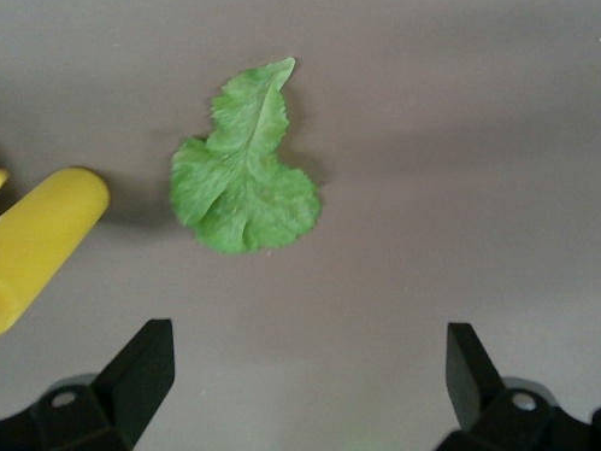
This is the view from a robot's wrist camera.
The lateral offset of the yellow squeeze bottle from the gripper fingertips is 6.9 inches to the left.
With respect to the gripper tips, the lateral displacement of the lettuce leaf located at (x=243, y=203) is 2.7 inches to the left.
The camera's distance to the lettuce leaf comes out to 14.8 inches.
The distance from the camera to the yellow squeeze bottle is 10.2 inches.
